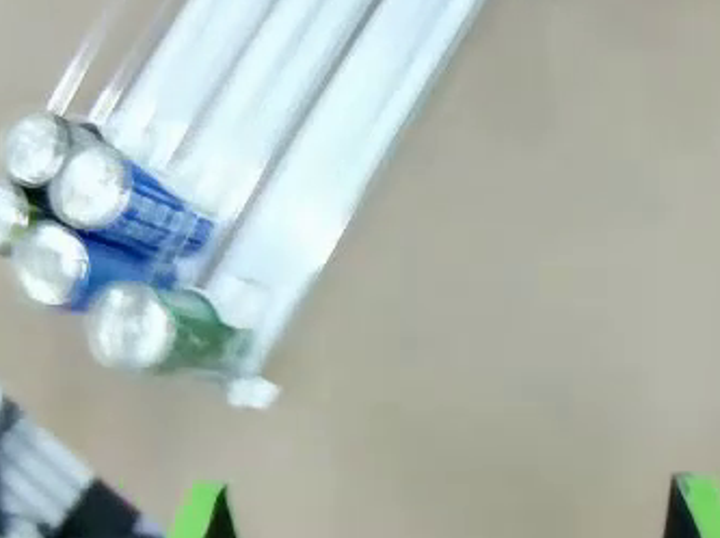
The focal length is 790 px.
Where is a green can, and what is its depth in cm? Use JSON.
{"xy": [145, 327], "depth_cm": 41.1}
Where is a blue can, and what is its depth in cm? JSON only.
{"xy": [107, 197], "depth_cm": 42.5}
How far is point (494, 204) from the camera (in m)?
0.542
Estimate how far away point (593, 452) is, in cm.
51.0
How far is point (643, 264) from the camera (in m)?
0.525
